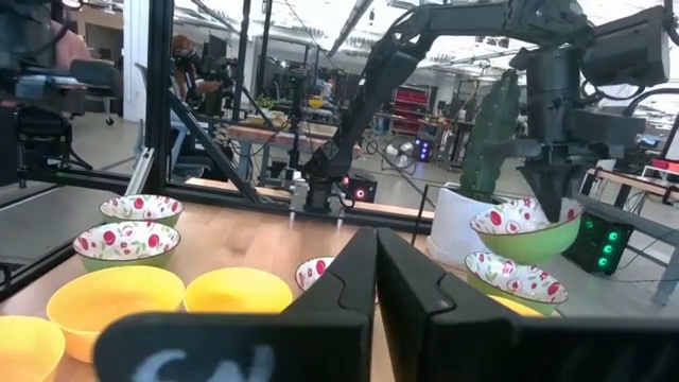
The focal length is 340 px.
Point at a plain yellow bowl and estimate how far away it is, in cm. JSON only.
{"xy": [231, 290], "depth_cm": 45.7}
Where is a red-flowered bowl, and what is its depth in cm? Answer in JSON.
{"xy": [520, 282], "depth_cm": 47.1}
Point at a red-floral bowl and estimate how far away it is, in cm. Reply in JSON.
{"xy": [128, 243], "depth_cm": 52.4}
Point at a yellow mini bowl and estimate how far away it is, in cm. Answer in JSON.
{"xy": [32, 343], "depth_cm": 30.5}
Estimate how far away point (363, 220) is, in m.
0.854
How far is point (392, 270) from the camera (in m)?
0.079
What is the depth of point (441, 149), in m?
4.803
